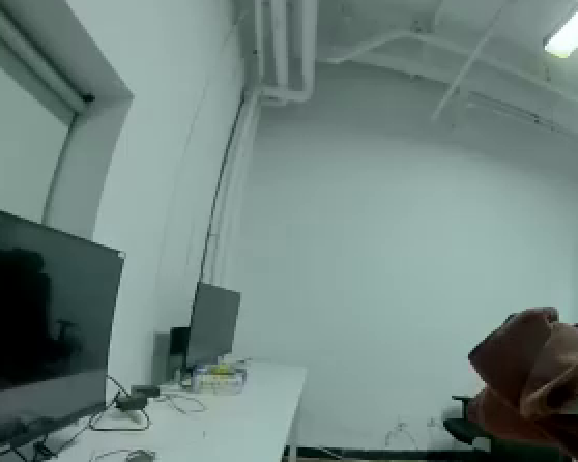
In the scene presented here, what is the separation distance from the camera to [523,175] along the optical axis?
2488mm

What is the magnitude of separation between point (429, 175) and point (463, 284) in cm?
98.0

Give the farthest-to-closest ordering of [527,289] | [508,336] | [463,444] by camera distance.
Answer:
1. [527,289]
2. [463,444]
3. [508,336]

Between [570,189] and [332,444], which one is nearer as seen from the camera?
[332,444]

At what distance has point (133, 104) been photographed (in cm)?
114.4

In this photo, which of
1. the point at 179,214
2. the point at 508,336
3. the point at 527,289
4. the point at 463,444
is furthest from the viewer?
the point at 527,289

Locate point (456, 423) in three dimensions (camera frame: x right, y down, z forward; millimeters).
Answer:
(1203, 1413, 1780)

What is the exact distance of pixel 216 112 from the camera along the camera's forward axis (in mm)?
1992

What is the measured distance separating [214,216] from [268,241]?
0.455 meters

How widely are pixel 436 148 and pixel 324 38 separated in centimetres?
133.4

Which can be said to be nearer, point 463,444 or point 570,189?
point 463,444

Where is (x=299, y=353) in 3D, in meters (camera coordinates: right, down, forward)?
(0.048, 0.889, 2.208)

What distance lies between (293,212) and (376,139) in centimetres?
94.0

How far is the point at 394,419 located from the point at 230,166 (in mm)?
2236

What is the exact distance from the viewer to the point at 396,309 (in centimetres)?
223.3

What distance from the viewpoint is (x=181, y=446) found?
701 mm

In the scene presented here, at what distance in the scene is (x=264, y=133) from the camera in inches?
105.55

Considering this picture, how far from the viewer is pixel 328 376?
2.149 meters

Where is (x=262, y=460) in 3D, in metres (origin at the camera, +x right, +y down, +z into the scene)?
(-0.099, 0.553, 0.653)

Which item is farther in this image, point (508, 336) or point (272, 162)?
point (272, 162)

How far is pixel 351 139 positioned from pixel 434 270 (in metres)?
1.282

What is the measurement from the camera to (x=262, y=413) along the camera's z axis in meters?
1.042

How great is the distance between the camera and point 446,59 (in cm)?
257.0
